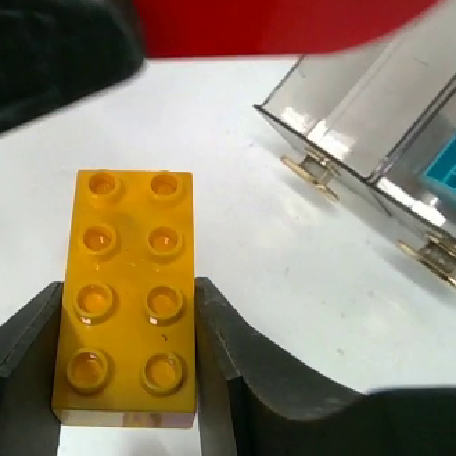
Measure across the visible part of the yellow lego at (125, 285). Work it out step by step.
Actual span ≈ 6.2 cm
Opposite edges: (123, 414), (127, 171)
Span in pixels = √((127 − 123)² + (414 − 171)²) = 243 px
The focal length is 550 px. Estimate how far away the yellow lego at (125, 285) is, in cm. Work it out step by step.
Distance from the camera = focal length × actual span ÷ span in pixels = 550 × 6.2 ÷ 243 = 14.0 cm
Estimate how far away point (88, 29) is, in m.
0.07
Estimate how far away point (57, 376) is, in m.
0.12
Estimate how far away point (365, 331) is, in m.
0.30
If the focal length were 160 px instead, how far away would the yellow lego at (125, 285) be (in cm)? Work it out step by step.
Distance from the camera = focal length × actual span ÷ span in pixels = 160 × 6.2 ÷ 243 = 4.1 cm
